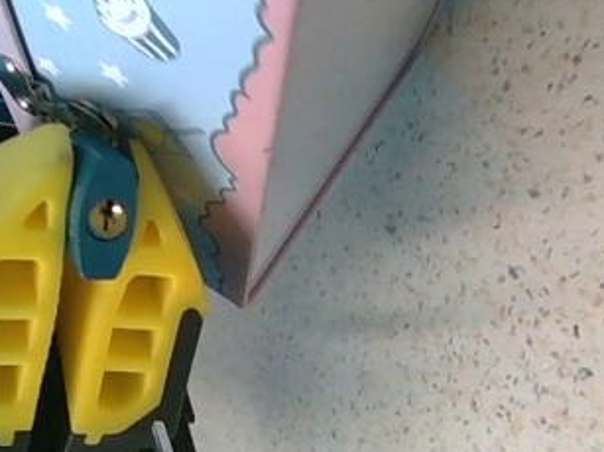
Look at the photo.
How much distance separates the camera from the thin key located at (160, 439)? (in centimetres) Approximately 17.7 centimetres.
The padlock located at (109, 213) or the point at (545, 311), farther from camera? Farther: the point at (545, 311)
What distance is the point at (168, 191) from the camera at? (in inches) The depth is 6.8 inches.
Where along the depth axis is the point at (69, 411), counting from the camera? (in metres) Depth: 0.167 metres.
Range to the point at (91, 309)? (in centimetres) Approximately 15.7 centimetres.
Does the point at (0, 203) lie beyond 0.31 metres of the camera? no
